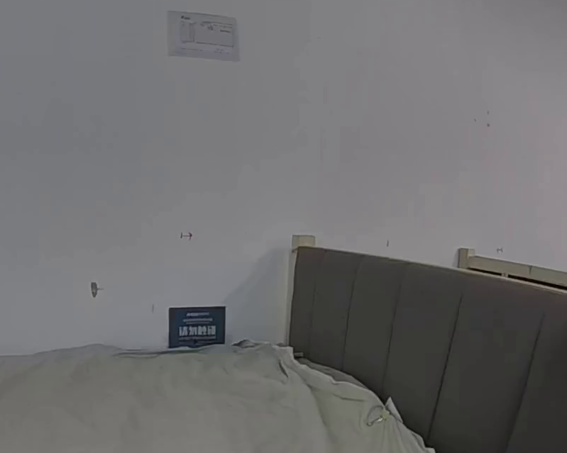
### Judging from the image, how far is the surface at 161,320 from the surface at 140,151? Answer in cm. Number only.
51.3

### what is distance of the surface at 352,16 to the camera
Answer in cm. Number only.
146.2

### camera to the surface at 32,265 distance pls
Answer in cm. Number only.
97.9

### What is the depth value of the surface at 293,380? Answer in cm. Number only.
86.2

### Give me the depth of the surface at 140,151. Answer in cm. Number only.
112.2

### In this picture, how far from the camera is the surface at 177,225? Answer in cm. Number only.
116.9

